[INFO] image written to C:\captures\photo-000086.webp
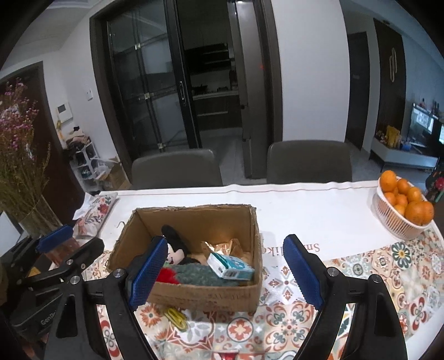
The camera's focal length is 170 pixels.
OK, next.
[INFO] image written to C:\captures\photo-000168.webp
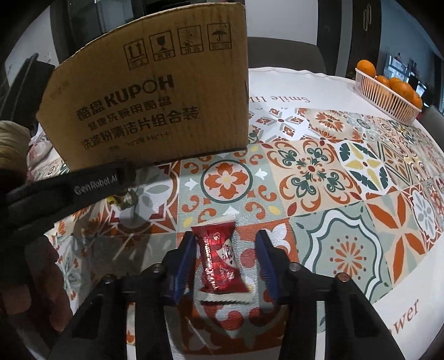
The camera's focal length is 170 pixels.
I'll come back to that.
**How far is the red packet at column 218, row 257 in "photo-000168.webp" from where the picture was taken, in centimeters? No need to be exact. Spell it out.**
Ten centimetres

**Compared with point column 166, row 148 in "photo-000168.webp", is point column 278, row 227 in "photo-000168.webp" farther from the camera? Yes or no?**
No

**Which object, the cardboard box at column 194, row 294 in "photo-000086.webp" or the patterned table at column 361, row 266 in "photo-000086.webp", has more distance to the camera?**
The patterned table

